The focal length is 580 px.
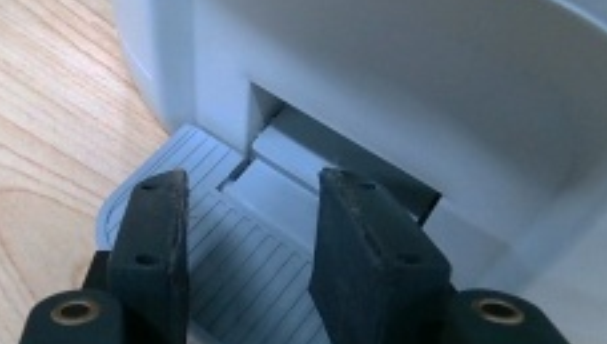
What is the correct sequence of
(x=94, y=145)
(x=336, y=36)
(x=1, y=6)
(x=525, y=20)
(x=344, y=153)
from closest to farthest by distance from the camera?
(x=525, y=20)
(x=336, y=36)
(x=344, y=153)
(x=94, y=145)
(x=1, y=6)

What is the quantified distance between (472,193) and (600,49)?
0.024 meters

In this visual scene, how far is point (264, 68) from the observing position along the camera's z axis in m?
0.091

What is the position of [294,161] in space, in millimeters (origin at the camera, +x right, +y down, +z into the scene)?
(-2, -2, 112)

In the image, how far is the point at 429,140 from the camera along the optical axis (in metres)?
0.082

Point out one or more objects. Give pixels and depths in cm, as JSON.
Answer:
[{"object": "grey ribbed pedal", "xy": [177, 156], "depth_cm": 11.2}]

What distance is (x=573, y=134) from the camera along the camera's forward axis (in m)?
0.078

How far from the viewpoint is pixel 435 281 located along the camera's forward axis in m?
0.074

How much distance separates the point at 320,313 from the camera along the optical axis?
95 millimetres

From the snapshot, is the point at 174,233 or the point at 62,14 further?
the point at 62,14

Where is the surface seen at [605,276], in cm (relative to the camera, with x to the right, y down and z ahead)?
(4.2, 1.5, 8.9)

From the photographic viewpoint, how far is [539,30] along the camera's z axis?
0.227 feet

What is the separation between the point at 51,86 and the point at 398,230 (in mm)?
107

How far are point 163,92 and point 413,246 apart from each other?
5.7 centimetres

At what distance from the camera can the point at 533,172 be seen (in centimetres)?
8.7

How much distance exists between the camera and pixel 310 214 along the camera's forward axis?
106mm

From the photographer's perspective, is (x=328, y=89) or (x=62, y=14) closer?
(x=328, y=89)

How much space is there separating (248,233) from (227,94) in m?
0.031
